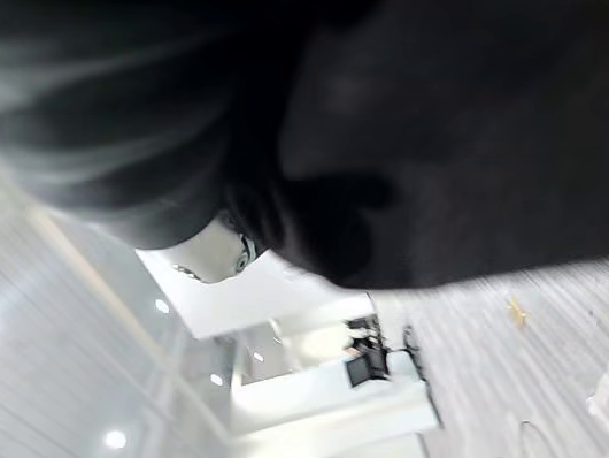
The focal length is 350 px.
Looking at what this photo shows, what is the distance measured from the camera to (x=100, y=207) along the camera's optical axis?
10.4 centimetres

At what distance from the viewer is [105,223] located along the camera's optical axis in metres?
0.112

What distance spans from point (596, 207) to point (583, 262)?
0.018 m

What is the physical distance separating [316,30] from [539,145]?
2.72 inches

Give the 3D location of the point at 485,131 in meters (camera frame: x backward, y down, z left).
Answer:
(-0.099, -0.027, -0.051)

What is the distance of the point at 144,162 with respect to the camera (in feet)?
0.318

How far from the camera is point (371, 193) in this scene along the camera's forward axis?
0.365 feet

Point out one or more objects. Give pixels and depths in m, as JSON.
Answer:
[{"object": "black cloth", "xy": [491, 121], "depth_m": 0.098}]

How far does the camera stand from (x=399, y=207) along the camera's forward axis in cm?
11.2

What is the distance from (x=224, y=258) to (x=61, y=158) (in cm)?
7.6

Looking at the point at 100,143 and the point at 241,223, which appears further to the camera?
the point at 241,223

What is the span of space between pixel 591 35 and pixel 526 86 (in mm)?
32

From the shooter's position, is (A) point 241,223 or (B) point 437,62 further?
(A) point 241,223

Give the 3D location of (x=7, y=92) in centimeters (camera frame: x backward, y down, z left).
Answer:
(-7.6, -2.9, 6.3)

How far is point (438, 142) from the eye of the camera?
103mm

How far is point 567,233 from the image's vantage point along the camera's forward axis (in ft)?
0.357

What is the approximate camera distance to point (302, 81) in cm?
9.9
